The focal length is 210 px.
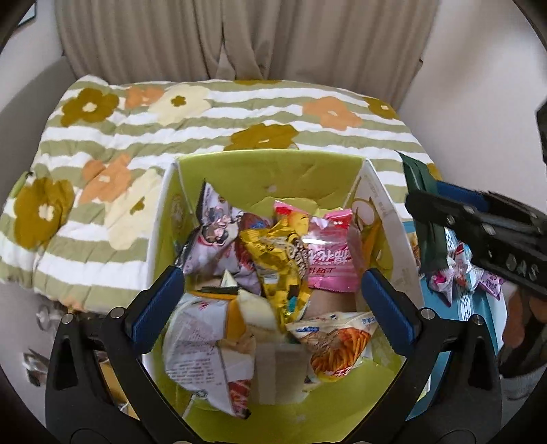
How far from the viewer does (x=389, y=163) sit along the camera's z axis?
29.87 inches

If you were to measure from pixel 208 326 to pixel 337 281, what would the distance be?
0.649ft

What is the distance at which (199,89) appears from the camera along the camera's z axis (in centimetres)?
85.1

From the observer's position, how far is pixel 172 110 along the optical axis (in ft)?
2.543

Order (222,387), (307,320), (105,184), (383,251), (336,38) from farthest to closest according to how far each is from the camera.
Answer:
(336,38), (105,184), (383,251), (307,320), (222,387)

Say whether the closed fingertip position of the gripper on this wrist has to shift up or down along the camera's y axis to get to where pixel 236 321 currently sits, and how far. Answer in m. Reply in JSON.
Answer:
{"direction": "down", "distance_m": 0.049}

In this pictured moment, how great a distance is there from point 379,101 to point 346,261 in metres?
1.291

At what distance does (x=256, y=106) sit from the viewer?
2.904ft

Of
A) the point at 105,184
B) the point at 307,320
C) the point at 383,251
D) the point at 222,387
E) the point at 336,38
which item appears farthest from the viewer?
the point at 336,38

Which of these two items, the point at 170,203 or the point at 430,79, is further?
the point at 430,79

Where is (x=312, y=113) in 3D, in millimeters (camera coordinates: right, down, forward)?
(181, -454, 887)

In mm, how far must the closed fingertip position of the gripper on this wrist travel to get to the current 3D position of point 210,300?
62

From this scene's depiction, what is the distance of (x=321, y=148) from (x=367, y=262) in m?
0.582

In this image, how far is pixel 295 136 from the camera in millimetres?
779

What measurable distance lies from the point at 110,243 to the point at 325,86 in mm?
1283

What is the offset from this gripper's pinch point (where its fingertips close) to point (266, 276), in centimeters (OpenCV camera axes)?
(-0.7, 3.9, 9.9)

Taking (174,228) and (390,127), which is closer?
(174,228)

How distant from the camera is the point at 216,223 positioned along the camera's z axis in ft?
0.750

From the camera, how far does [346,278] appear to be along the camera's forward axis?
273mm

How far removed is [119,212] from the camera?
0.511 m

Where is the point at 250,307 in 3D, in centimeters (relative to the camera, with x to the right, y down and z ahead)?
(-2.4, 10.4, 21.0)

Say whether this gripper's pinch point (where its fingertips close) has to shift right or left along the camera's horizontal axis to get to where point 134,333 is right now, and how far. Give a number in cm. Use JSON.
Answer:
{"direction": "left", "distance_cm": 5.1}

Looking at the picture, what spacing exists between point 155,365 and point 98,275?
1.524 feet

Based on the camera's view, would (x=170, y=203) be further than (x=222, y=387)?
Yes

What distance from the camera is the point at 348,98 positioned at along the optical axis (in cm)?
103.5

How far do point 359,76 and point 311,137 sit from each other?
2.304 feet

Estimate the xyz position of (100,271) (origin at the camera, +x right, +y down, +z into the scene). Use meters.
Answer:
(-0.465, 0.161, 0.409)
